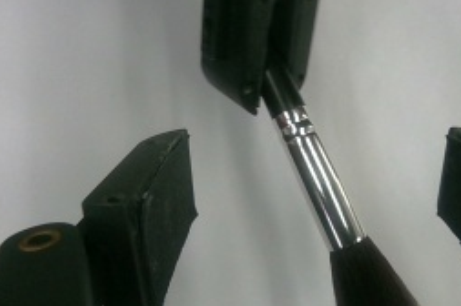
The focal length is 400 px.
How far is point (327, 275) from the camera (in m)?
0.180
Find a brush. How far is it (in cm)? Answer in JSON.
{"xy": [376, 305], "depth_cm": 11.5}
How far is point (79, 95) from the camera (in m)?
0.182
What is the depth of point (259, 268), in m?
0.178
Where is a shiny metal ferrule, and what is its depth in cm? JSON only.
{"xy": [336, 217], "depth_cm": 12.1}
